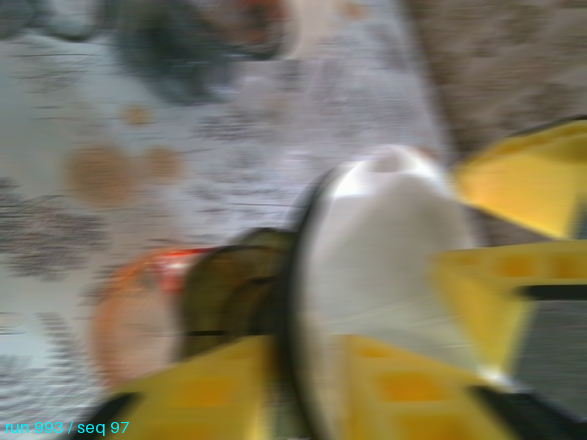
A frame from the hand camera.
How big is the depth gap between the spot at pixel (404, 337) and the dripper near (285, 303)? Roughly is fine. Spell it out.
two inches
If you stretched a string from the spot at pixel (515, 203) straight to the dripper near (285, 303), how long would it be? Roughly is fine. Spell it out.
six inches
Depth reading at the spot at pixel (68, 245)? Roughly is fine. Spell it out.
eight inches
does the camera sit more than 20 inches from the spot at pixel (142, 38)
no
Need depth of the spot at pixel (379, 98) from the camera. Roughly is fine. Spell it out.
thirteen inches
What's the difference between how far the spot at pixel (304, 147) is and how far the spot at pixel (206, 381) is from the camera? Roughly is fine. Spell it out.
ten inches
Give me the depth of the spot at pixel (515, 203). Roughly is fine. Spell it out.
seven inches
